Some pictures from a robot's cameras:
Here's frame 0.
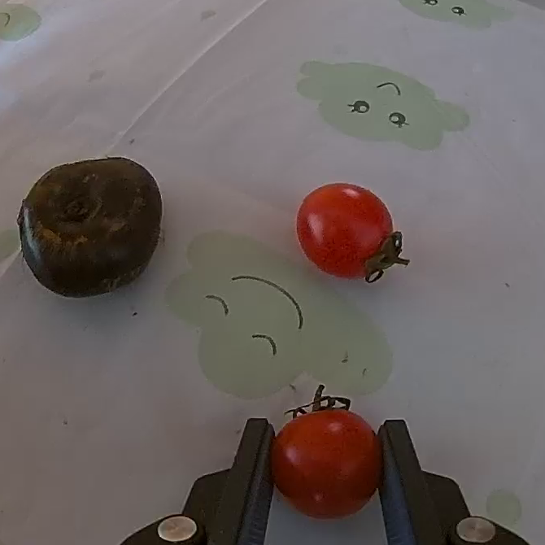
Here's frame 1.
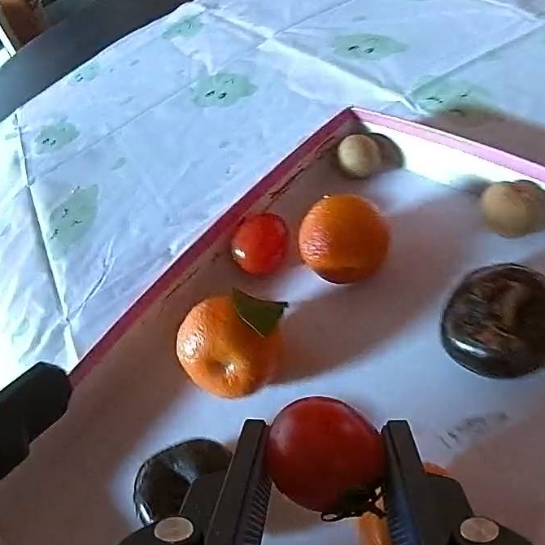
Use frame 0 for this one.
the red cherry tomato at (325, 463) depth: 10.3 centimeters.
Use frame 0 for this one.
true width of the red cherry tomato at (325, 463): 2.6 centimeters.
